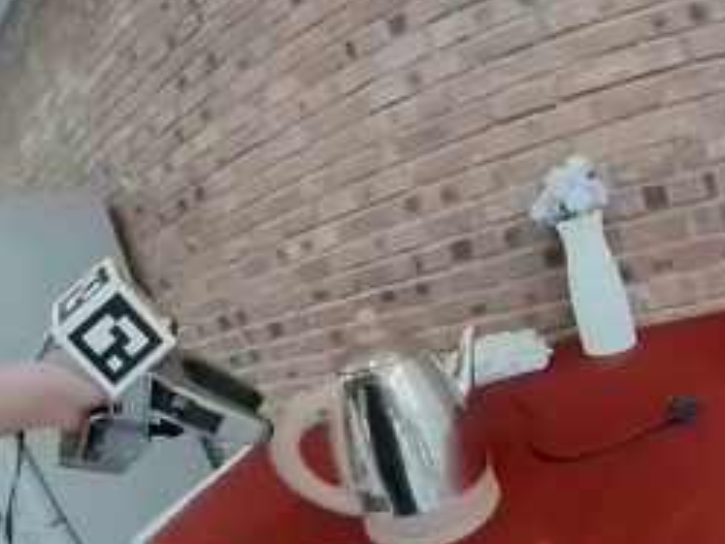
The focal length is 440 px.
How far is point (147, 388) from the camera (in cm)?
31.3
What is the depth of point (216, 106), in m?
1.01
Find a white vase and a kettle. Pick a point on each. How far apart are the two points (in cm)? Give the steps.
White vase: pixel (598, 301), depth ≈ 69.3 cm
Kettle: pixel (411, 461), depth ≈ 42.1 cm
Gap across the image ≈ 38.8 cm
Depth gap = 69.3 - 42.1 = 27.2 cm
Distance = √(gap across the image² + depth gap²) = √(38.8² + 27.2²) = 47.4 cm
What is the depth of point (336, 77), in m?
0.86
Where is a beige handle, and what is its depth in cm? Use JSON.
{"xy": [289, 429], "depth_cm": 42.6}
